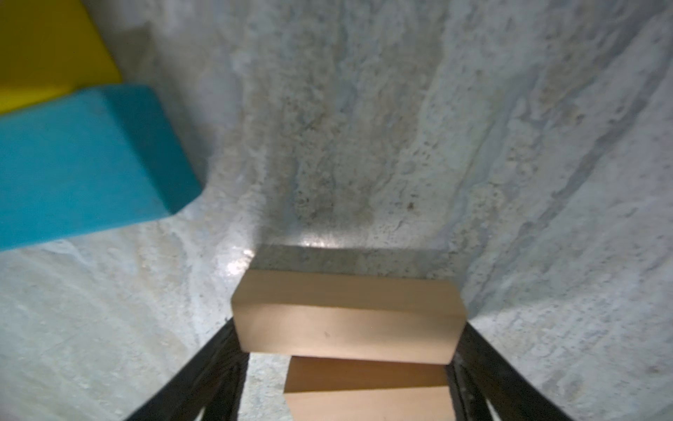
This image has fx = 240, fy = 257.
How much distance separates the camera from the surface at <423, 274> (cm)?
Around 8.9 centimetres.
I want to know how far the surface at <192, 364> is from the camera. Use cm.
Around 6.7 centimetres.
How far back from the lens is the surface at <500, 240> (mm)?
Around 83 millimetres.
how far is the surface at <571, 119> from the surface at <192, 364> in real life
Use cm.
Around 12.4 centimetres.
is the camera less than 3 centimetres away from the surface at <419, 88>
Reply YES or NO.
NO.
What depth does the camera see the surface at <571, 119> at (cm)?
Around 6.6 centimetres.
